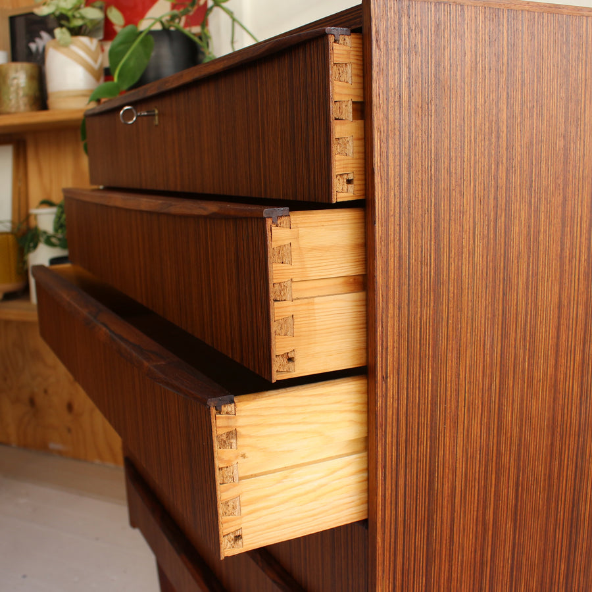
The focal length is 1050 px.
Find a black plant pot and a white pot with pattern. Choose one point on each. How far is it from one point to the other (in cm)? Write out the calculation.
Black plant pot: at (170, 55), depth: about 215.3 cm
White pot with pattern: at (72, 72), depth: about 268.9 cm
Offset in the image plane: about 32.6 cm
Depth offset = 268.9 - 215.3 = 53.6 cm
Straight-line distance = sqrt(offset in the image plane^2 + depth offset^2) = sqrt(32.6^2 + 53.6^2) = 62.7 cm
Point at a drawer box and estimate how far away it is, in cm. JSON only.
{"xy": [210, 421], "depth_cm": 125.5}
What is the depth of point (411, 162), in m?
1.262
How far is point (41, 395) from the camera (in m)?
3.243
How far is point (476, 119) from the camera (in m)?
1.284
